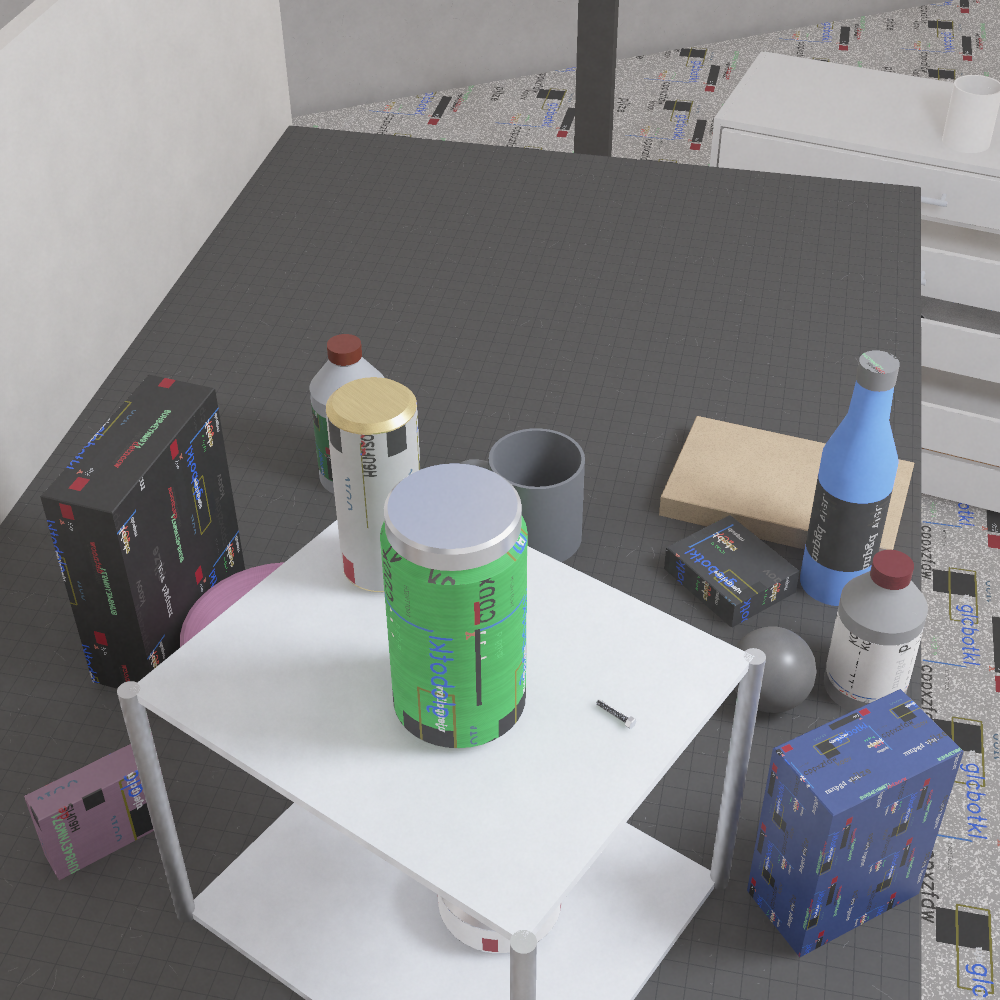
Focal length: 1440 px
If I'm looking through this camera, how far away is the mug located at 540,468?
129.0 cm
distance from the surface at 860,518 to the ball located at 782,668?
15.1 cm
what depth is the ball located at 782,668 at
109.0 cm
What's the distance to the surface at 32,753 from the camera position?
110.7 cm
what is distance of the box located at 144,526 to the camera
106.7 cm
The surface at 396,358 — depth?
150.1 cm
